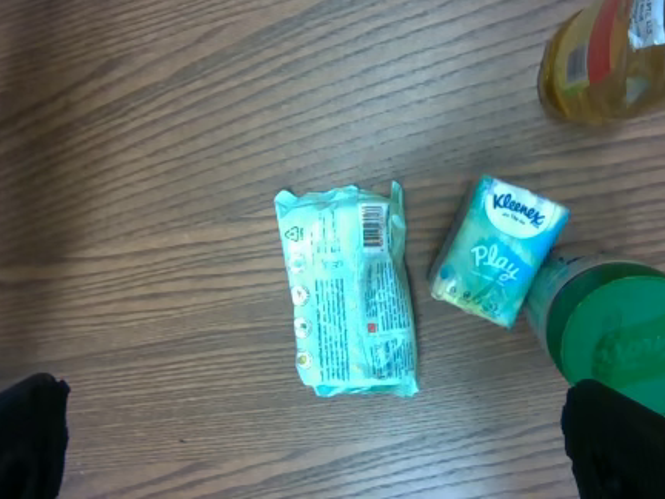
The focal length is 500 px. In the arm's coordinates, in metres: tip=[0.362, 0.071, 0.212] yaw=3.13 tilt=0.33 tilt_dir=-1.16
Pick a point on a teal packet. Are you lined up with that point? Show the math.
Teal packet: at (342, 224)
Where the gripper would land: (376, 237)
Offset right in the image: about -0.020 m
Offset up in the image: about 0.008 m
Image right, in the arm's axes = (cos(yaw), sin(yaw)) = (cos(3.13), sin(3.13)) = (-1.000, 0.012)
Image up, in the arm's axes = (-sin(yaw), cos(yaw)) = (-0.012, -1.000)
Move = offset right * image right + offset up * image up = -0.020 * (-1.000, 0.012) + 0.008 * (-0.012, -1.000) = (0.020, -0.008) m
Goal = tip + move = (0.362, 0.071) + (0.020, -0.008) = (0.382, 0.063) m
Length of the move = sqrt(0.020^2 + (-0.008)^2) = 0.022 m
Lined up (within 0.02 m)? 0.022 >= 0.02, so no
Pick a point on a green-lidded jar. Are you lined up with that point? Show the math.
Green-lidded jar: at (627, 328)
Where the gripper would land: (376, 237)
Offset right in the image: about 0.112 m
Offset up in the image: about -0.026 m
Image right, in the arm's axes = (cos(yaw), sin(yaw)) = (cos(3.13), sin(3.13)) = (-1.000, 0.012)
Image up, in the arm's axes = (-sin(yaw), cos(yaw)) = (-0.012, -1.000)
Move = offset right * image right + offset up * image up = 0.112 * (-1.000, 0.012) + (-0.026) * (-0.012, -1.000) = (-0.112, 0.027) m
Goal = tip + move = (0.362, 0.071) + (-0.112, 0.027) = (0.250, 0.098) m
Length of the move = sqrt((-0.112)^2 + 0.027^2) = 0.115 m
Lined up (within 0.02 m)? 0.115 >= 0.02, so no
